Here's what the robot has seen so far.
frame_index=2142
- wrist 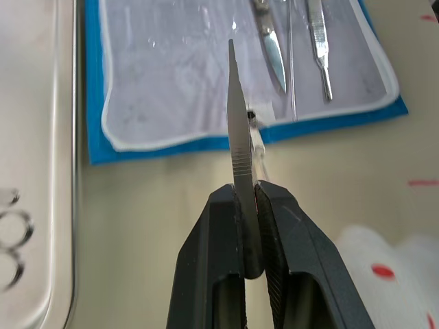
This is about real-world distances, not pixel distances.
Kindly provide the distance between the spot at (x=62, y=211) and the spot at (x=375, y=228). about 0.169 m
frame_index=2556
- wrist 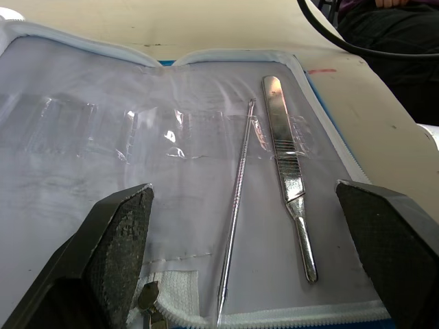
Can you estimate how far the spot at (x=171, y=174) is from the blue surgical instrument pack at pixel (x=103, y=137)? about 0.036 m
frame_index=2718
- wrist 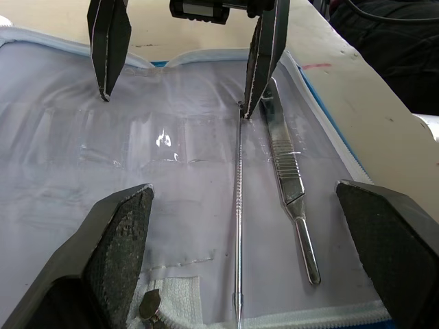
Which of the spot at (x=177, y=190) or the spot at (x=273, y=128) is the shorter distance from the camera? the spot at (x=177, y=190)
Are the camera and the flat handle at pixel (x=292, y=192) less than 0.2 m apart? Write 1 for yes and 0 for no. 1
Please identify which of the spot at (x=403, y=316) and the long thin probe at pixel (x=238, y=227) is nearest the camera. the spot at (x=403, y=316)
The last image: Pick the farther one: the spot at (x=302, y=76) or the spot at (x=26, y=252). the spot at (x=302, y=76)
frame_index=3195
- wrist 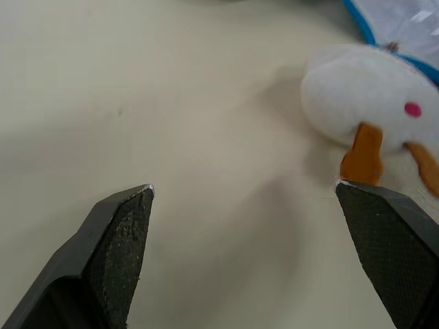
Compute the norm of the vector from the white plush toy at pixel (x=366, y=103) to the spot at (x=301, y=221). about 0.068 m
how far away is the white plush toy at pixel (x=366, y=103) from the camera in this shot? about 0.133 m
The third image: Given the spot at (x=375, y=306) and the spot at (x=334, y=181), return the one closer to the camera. the spot at (x=375, y=306)
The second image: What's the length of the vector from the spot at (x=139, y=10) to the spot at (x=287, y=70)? about 0.151 m
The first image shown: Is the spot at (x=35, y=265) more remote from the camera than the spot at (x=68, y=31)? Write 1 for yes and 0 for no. 0
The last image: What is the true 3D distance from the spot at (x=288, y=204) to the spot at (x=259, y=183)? about 0.017 m
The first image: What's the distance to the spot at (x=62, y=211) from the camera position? about 0.145 m
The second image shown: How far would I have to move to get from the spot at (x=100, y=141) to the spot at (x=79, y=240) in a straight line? about 0.063 m
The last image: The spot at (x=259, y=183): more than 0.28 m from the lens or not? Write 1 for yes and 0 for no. 0
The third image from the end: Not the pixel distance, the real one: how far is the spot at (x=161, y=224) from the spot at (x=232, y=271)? about 0.029 m
